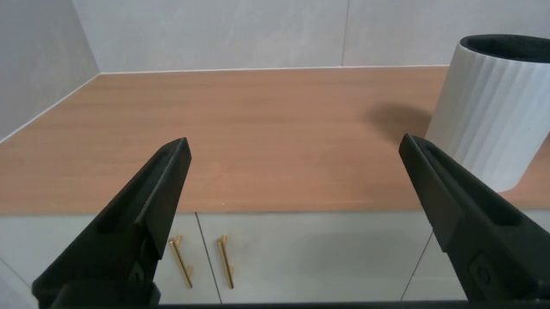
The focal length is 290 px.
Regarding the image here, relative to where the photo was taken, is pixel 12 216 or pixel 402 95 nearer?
pixel 12 216

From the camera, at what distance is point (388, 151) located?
1.691 feet

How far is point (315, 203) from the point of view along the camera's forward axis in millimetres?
414

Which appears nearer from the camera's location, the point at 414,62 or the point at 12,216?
the point at 12,216

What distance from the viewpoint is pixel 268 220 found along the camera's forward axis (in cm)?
44.9

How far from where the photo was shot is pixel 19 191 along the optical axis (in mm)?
448

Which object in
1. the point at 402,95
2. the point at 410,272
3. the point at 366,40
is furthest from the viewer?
the point at 366,40

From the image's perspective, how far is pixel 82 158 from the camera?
1.697ft

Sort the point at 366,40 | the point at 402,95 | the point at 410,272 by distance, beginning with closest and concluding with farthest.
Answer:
the point at 410,272
the point at 402,95
the point at 366,40

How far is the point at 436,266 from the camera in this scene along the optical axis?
554 millimetres

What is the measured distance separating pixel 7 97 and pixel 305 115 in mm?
641

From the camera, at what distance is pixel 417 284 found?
0.596 meters

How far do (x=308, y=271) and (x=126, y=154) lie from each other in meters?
0.414

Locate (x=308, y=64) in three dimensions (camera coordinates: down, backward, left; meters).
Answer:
(-0.286, -0.902, -0.108)

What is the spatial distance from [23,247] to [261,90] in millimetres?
595

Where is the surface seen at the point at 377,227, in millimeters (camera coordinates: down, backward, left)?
(122, -468, -171)

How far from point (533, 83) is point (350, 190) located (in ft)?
0.853

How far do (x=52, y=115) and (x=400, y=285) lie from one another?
2.896 ft

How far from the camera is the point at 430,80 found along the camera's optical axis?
0.814m

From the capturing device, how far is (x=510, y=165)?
1.320 ft

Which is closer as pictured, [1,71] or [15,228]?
[15,228]

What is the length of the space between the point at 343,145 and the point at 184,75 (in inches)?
22.96

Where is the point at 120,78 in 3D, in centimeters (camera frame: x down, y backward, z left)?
(-23.4, -86.8, 47.5)
